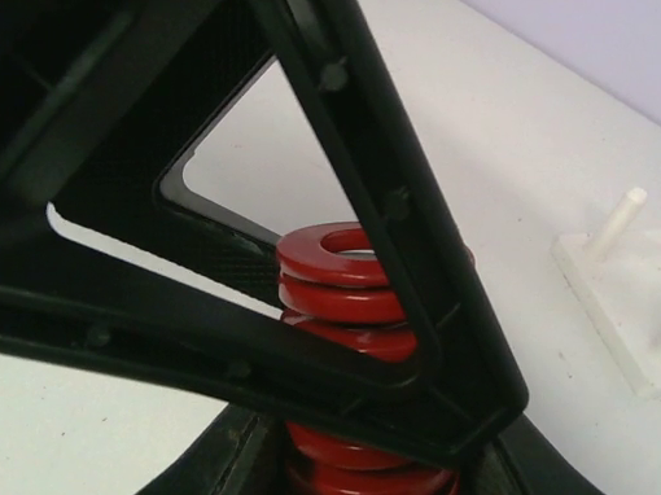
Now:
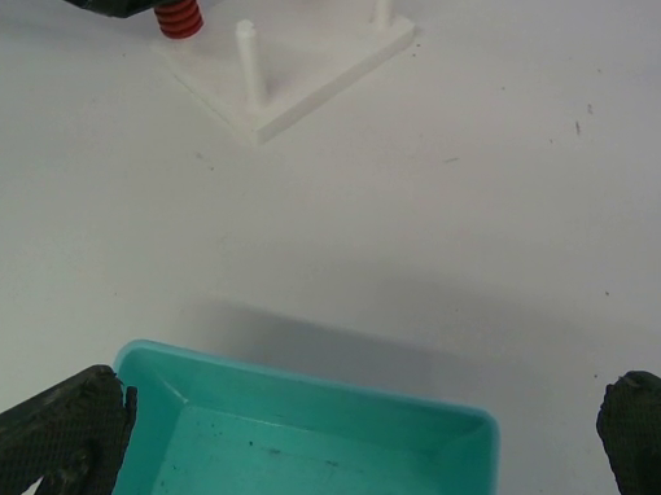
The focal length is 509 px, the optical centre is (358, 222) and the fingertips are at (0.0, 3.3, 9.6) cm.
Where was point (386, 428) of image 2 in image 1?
out of view
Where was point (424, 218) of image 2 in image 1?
out of view
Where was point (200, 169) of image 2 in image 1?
[558, 369]
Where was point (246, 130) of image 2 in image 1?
[643, 378]
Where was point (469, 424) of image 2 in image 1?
out of view
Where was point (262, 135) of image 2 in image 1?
[660, 392]
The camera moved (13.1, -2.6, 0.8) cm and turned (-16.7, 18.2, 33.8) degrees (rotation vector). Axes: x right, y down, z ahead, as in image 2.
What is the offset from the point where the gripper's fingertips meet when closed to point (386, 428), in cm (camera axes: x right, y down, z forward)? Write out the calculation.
Match in image 1: out of view, so can't triangulate
Estimated depth ≈ 21.8 cm
Right of the camera = (x - centre x) × depth / focal length = (386 - 358) × 21.8 / 509 = 1.2 cm
Down from the camera = (y - centre y) × depth / focal length = (428 - 222) × 21.8 / 509 = 8.8 cm
Offset = (right, down, depth) - fingertips = (1.2, 8.8, 21.8) - (0.0, 3.3, 9.6) = (1.2, 5.5, 12.2) cm
Between the fingers? no
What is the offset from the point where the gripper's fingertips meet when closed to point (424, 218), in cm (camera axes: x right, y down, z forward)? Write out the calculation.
Match in image 1: out of view, so can't triangulate
Estimated depth ≈ 31.6 cm
Right of the camera = (x - centre x) × depth / focal length = (424 - 358) × 31.6 / 509 = 4.1 cm
Down from the camera = (y - centre y) × depth / focal length = (218 - 222) × 31.6 / 509 = -0.2 cm
Offset = (right, down, depth) - fingertips = (4.1, -0.2, 31.6) - (0.0, 3.3, 9.6) = (4.1, -3.5, 22.0) cm
Between the fingers? no
